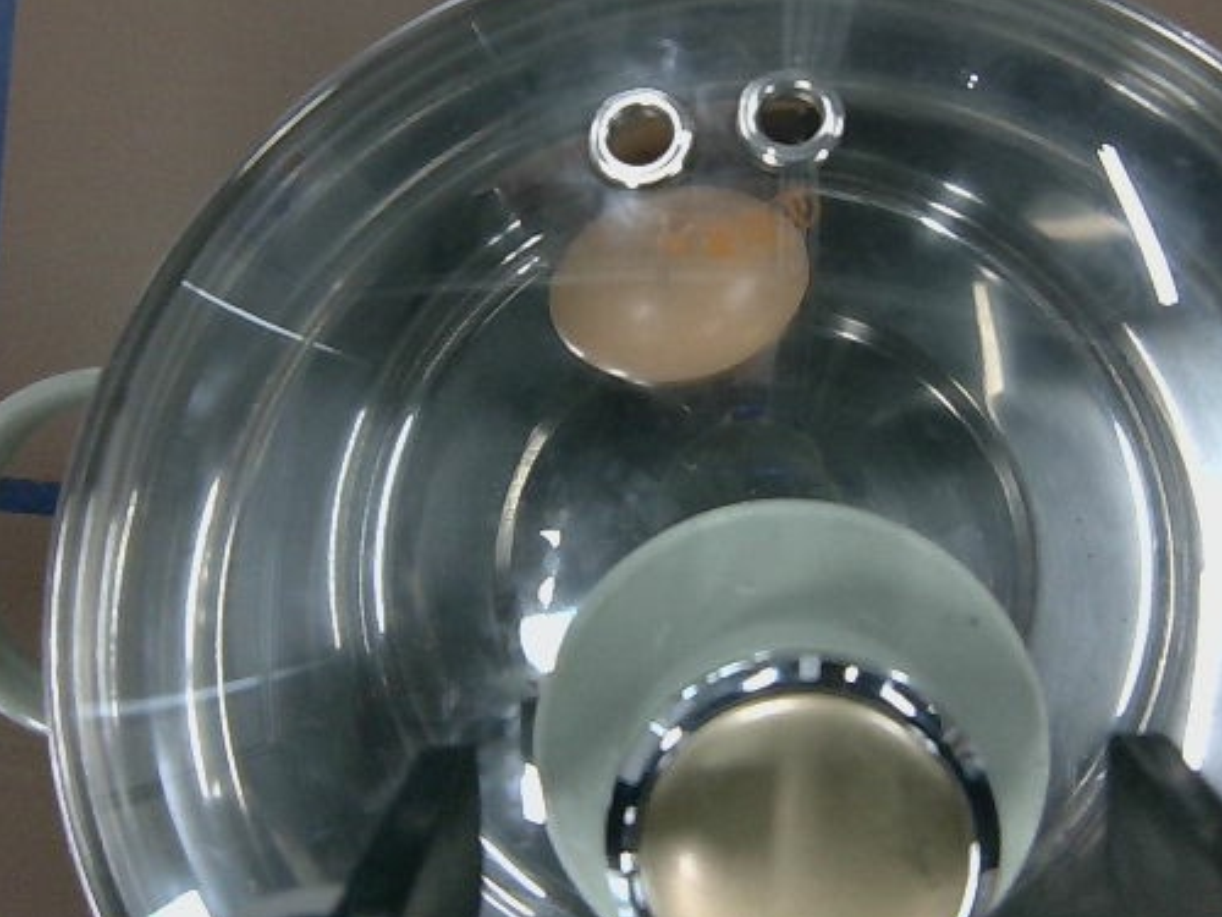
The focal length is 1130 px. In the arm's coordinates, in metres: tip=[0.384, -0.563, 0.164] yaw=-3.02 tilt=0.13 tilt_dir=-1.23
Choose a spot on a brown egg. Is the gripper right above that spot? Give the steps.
Brown egg: pixel (678, 287)
Where the gripper would land: (788, 781)
Offset right in the image ≈ -0.020 m
Offset up in the image ≈ 0.079 m
Image right, in the arm's axes = (cos(yaw), sin(yaw)) = (cos(-3.02), sin(-3.02)) = (-0.993, -0.121)
Image up, in the arm's axes = (-sin(yaw), cos(yaw)) = (0.121, -0.993)
Move = offset right × image right + offset up × image up = -0.020 × (-0.993, -0.121) + 0.079 × (0.121, -0.993) = (0.029, -0.076) m
New position = tip + move = (0.384, -0.563) + (0.029, -0.076) = (0.413, -0.639) m
Distance to move = √(0.029² + (-0.076)²) = 0.081 m
Lined up (within 0.02 m)? 0.081 ≥ 0.02, so no
